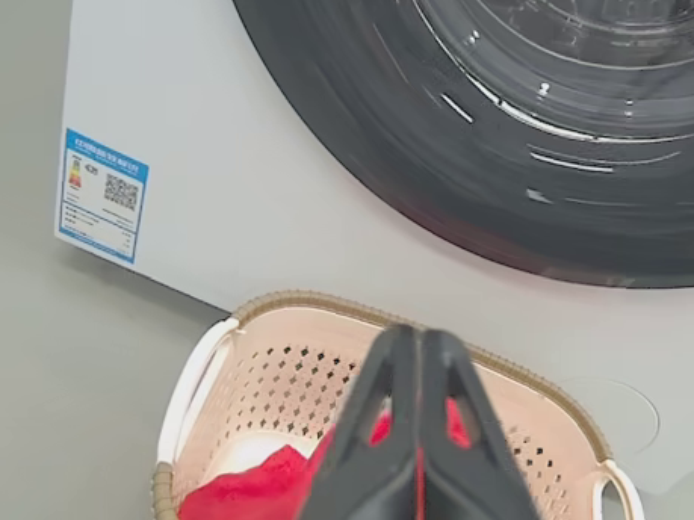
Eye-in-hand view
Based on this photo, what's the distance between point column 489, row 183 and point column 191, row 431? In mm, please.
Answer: About 221 millimetres apart.
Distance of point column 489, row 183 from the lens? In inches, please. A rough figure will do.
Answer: 17 inches, roughly.
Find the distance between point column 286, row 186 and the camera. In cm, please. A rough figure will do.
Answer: About 53 centimetres from the camera.
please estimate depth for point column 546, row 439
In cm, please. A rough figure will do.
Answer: I'd estimate 53 centimetres.
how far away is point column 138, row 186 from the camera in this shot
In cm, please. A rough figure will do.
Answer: The depth is 57 centimetres.
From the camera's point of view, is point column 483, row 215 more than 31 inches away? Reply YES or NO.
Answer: NO
